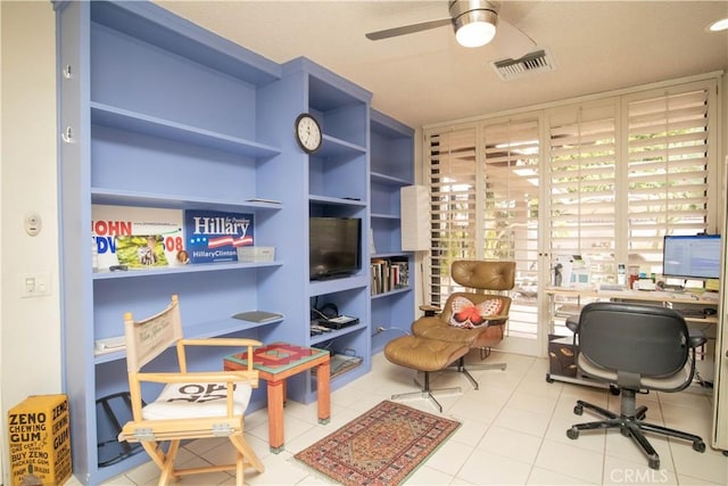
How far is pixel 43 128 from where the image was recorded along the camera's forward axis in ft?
6.34

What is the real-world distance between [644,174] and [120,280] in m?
4.05

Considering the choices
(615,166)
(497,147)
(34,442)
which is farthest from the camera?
(497,147)

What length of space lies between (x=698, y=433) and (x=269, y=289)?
9.70ft

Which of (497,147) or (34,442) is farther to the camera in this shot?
(497,147)

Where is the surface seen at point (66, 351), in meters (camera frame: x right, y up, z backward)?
(-1.53, -0.56, -1.96)

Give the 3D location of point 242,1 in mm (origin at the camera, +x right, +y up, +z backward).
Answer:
(-661, 1317, -2070)

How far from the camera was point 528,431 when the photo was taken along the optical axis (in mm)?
2373

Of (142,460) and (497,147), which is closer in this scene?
(142,460)

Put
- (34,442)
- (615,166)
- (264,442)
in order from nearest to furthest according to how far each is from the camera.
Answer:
(34,442) → (264,442) → (615,166)

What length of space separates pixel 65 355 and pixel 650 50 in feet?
13.4

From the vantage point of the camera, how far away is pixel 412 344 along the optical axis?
290 centimetres

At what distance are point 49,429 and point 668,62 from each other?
4483 mm

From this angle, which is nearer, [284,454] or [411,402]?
[284,454]

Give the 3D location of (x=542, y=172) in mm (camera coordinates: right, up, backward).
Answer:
(1746, 692, -3719)

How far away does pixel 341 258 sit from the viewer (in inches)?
126

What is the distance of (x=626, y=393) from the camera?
229cm

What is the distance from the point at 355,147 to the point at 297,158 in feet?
2.25

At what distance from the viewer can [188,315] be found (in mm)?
2520

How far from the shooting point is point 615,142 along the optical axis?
11.1 feet

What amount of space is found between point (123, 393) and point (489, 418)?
2.28 m

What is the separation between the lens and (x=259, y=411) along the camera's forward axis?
2.73 m

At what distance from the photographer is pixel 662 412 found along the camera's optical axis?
2611 millimetres
